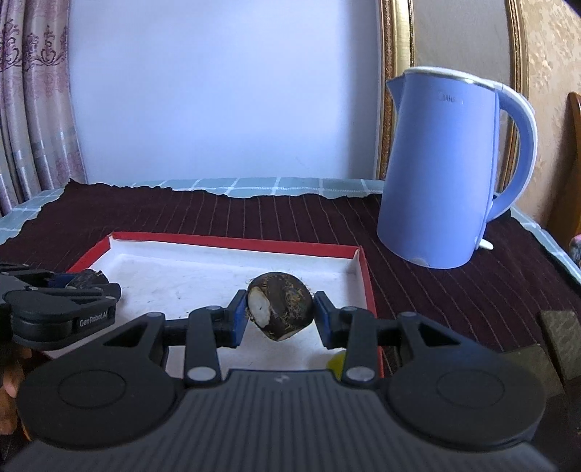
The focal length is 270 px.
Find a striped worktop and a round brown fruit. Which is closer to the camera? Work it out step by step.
Striped worktop: at (454, 291), depth ≈ 25.1 cm
Round brown fruit: at (280, 306), depth ≈ 11.9 cm
Depths: 11.9 < 25.1
Closer: round brown fruit
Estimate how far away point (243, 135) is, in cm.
77.8
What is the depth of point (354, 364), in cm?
6.1
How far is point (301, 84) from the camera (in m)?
0.666
